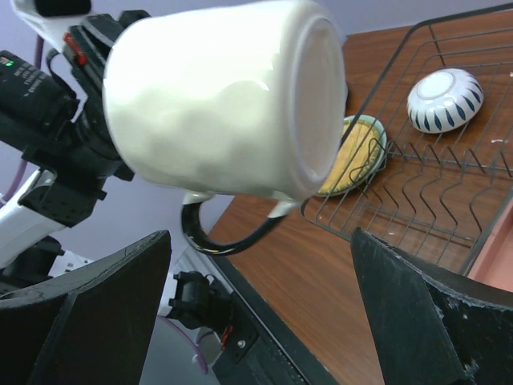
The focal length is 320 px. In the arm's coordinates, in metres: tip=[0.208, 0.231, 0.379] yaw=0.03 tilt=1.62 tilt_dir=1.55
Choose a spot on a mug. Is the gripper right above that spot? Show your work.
Mug: at (225, 96)
Where the gripper would land: (471, 383)
Error right in the picture ≈ 0.034 m, ignoring height (the point only appears left of the landing spot because of the viewpoint)
Error up in the picture ≈ 0.010 m
Picture right, in the arm's axes = (cos(yaw), sin(yaw)) = (cos(0.03), sin(0.03)) = (1.000, 0.030)
Picture up, in the arm's axes = (-sin(yaw), cos(yaw)) = (-0.030, 1.000)
Move = error right × picture right + error up × picture up = 0.034 × (1.000, 0.030) + 0.010 × (-0.030, 1.000) = (0.034, 0.011) m
Goal = tip + move = (0.208, 0.231) + (0.034, 0.011) = (0.242, 0.242) m
Length of the move = √(0.034² + 0.011²) = 0.036 m
Lined up (within 0.02 m)? 0.036 ≥ 0.02, so no
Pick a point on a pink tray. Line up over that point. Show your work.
Pink tray: at (492, 269)
Where the gripper would land: (471, 383)
Error right in the picture ≈ 0.076 m
Error up in the picture ≈ 0.104 m
Picture right, in the arm's axes = (cos(yaw), sin(yaw)) = (cos(0.03), sin(0.03)) = (1.000, 0.030)
Picture up, in the arm's axes = (-sin(yaw), cos(yaw)) = (-0.030, 1.000)
Move = error right × picture right + error up × picture up = 0.076 × (1.000, 0.030) + 0.104 × (-0.030, 1.000) = (0.073, 0.106) m
Goal = tip + move = (0.208, 0.231) + (0.073, 0.106) = (0.281, 0.337) m
Length of the move = √(0.073² + 0.106²) = 0.129 m
Lined up before moving (within 0.02 m)? 0.129 ≥ 0.02, so no
